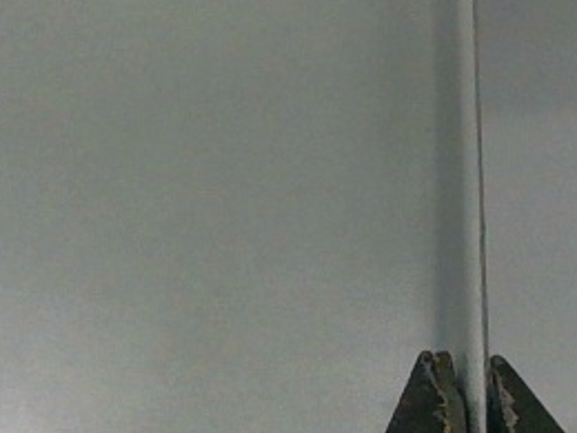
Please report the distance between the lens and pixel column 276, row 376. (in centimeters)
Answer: roughly 11.6 centimeters
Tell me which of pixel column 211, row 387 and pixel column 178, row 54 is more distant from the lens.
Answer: pixel column 178, row 54
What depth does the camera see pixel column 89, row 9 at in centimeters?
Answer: roughly 16.0 centimeters
